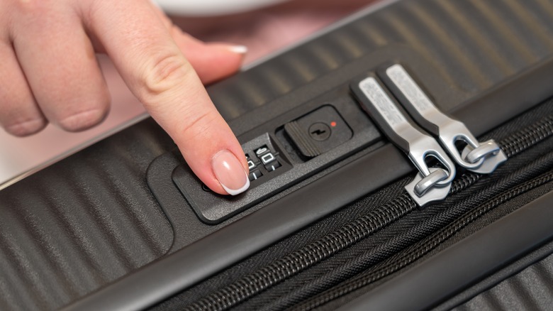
Prompt: Tell me the distance from the viewpoint to the metal zipper pull at <408, 142>. (in m)
Response: 0.251 meters

